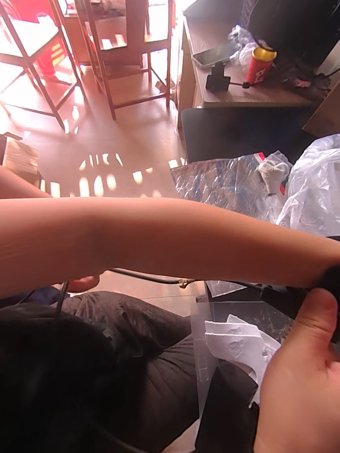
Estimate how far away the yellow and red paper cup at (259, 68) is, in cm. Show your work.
Edges: (262, 47), (252, 85)
Actual size ≈ 11.8 cm
Apparent size = √((262 - 252)² + (85 - 47)²) = 39 px
Focal length ≈ 190 px
Distance = focal length × actual size / apparent size = 190 × 11.8 / 39 = 57.5 cm
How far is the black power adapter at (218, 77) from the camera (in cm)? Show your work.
Edges: (218, 62), (218, 92)
Actual size ≈ 9.0 cm
Apparent size = 92 - 62 = 30 px
Distance = focal length × actual size / apparent size = 190 × 9.0 / 30 = 57.0 cm
